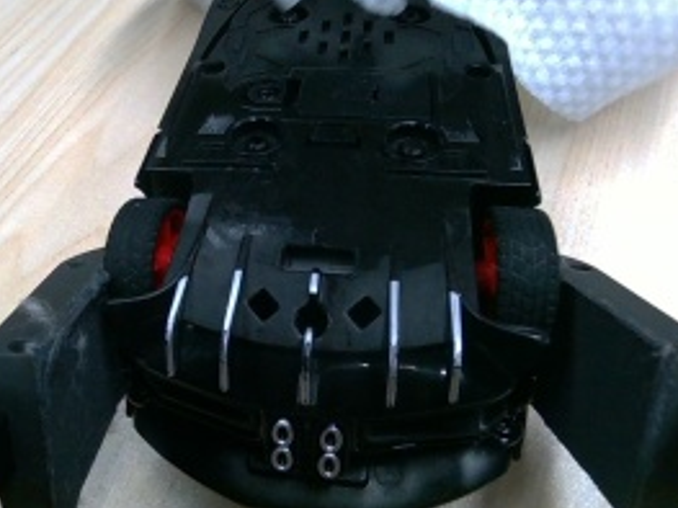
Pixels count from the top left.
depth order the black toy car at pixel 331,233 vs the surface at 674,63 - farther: the surface at 674,63
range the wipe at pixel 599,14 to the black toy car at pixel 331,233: 8.8 centimetres
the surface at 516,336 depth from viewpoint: 7.4 centimetres
